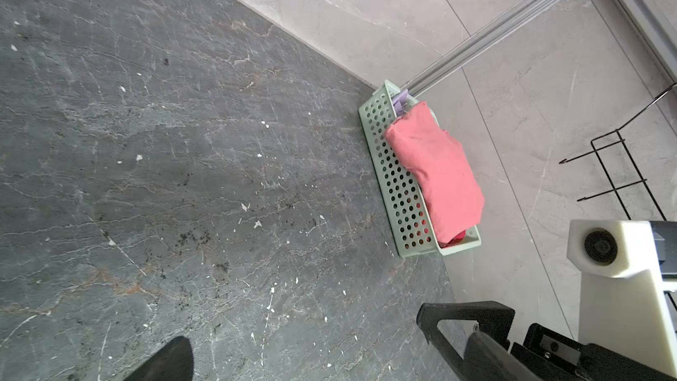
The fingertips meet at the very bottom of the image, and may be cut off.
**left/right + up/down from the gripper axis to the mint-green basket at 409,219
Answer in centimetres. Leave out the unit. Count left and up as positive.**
(-15.1, -17.7)

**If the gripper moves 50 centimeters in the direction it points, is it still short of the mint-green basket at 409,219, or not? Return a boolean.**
false

